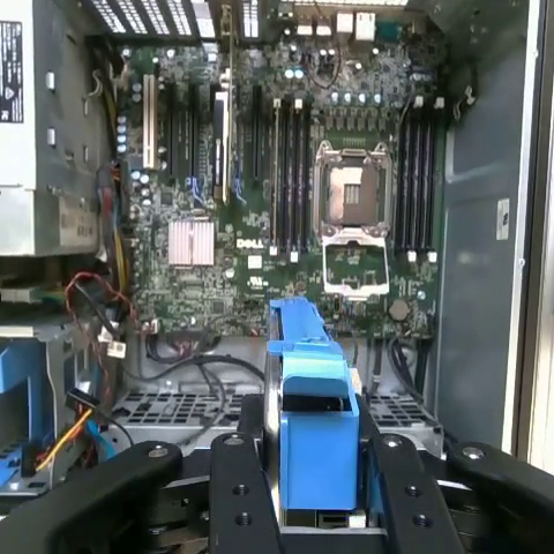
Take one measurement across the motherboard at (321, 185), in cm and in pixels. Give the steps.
Physical span ≈ 30.8 cm
Endpoints: (127, 185), (441, 185)
Apparent span = 441 − 127 = 314 px
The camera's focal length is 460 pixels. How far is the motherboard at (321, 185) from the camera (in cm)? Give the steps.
Depth = focal length × physical span / apparent span = 460 × 30.8 / 314 = 45.1 cm
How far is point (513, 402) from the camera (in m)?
0.32
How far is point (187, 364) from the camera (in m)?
0.45
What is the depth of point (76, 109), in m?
0.36
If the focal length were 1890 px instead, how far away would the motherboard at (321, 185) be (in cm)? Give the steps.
Depth = focal length × physical span / apparent span = 1890 × 30.8 / 314 = 185.4 cm
